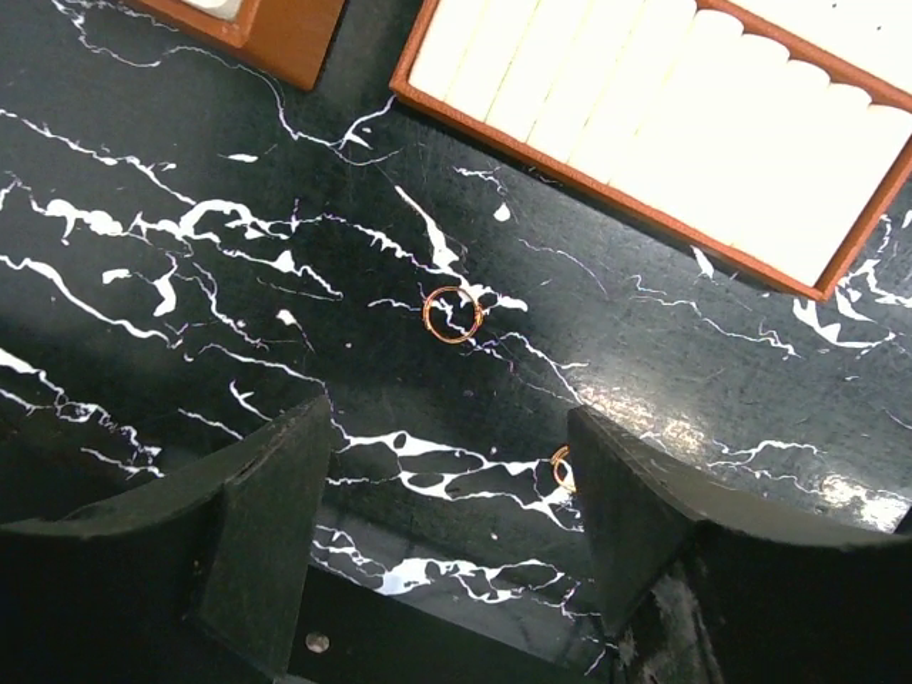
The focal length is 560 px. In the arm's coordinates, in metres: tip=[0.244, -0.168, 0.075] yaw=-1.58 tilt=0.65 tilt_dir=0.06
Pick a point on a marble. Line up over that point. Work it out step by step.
Marble: pixel (230, 241)
Spot straight below the gripper: (462, 360)
Error right in the picture ≈ -0.087 m
Error up in the picture ≈ 0.045 m
Picture right, in the arm's axes = (cos(yaw), sin(yaw)) = (cos(-1.58), sin(-1.58)) = (-0.009, -1.000)
Picture up, in the arm's axes = (-sin(yaw), cos(yaw)) = (1.000, -0.009)
Move = error right × picture right + error up × picture up = -0.087 × (-0.009, -1.000) + 0.045 × (1.000, -0.009) = (0.046, 0.087) m
New position = tip + move = (0.244, -0.168) + (0.046, 0.087) = (0.290, -0.081) m
Distance to move = √(0.046² + 0.087²) = 0.098 m
Already lined up (within 0.02 m)? 0.098 ≥ 0.02, so no
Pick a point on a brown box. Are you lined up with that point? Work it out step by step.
Brown box: pixel (885, 93)
Spot straight below the gripper: (462, 360)
Error right in the picture ≈ 0.126 m
Error up in the picture ≈ 0.091 m
Picture right, in the arm's axes = (cos(yaw), sin(yaw)) = (cos(-1.58), sin(-1.58)) = (-0.009, -1.000)
Picture up, in the arm's axes = (-sin(yaw), cos(yaw)) = (1.000, -0.009)
Move = error right × picture right + error up × picture up = 0.126 × (-0.009, -1.000) + 0.091 × (1.000, -0.009) = (0.090, -0.127) m
New position = tip + move = (0.244, -0.168) + (0.090, -0.127) = (0.334, -0.295) m
Distance to move = √(0.090² + (-0.127)²) = 0.156 m
Lined up (within 0.02 m)? 0.156 ≥ 0.02, so no
